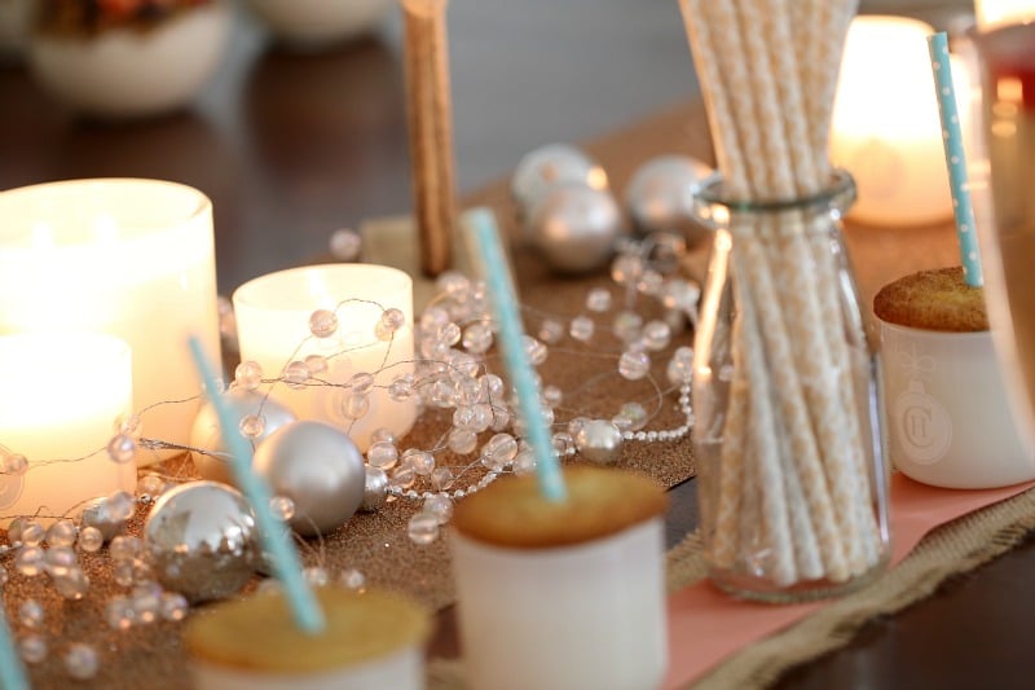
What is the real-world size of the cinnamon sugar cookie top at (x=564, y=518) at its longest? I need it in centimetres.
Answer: It measures roughly 6 centimetres.
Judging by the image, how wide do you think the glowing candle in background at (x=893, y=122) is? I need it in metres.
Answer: I'd estimate 0.06 metres.
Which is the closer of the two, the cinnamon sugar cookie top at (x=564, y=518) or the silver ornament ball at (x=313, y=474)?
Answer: That would be the cinnamon sugar cookie top.
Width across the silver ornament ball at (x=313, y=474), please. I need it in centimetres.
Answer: Just about 4 centimetres.
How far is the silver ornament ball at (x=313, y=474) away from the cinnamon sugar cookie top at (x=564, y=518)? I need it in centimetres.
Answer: Estimated: 19 centimetres.
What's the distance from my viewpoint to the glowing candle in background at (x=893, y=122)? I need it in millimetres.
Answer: Approximately 1233 millimetres.
